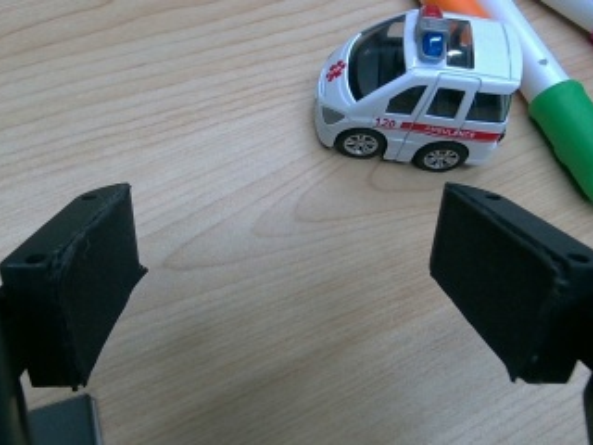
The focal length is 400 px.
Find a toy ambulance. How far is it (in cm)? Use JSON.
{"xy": [421, 78], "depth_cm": 11.8}
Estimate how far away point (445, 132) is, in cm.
13.0
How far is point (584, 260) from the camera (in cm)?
6.7
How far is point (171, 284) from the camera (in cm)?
12.8
